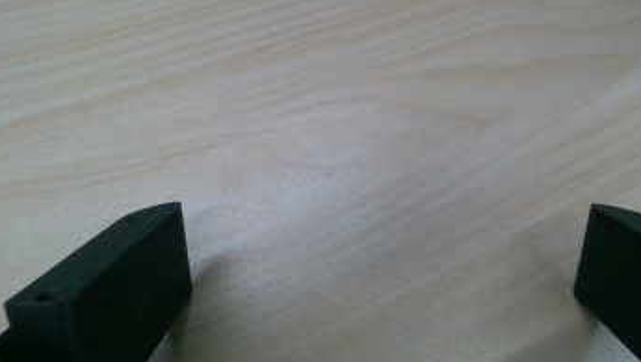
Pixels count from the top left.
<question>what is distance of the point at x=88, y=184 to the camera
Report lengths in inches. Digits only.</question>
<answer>5.9</answer>
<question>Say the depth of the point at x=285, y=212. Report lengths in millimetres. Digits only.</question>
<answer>142</answer>
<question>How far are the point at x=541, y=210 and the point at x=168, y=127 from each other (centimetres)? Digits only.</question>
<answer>14.3</answer>
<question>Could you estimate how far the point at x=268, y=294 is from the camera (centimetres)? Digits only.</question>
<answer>12.8</answer>
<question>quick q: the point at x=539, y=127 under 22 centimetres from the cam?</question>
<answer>yes</answer>
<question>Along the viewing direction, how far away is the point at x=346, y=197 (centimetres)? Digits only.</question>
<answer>14.4</answer>
